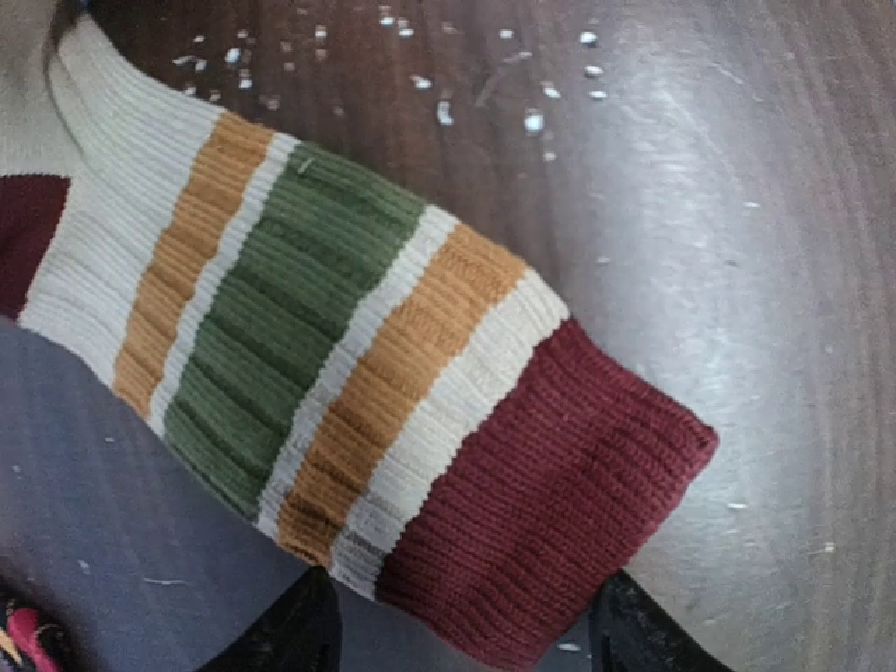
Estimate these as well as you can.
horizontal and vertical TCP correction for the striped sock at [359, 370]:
Left by 2 cm / up by 5 cm
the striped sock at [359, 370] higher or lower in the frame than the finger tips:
Higher
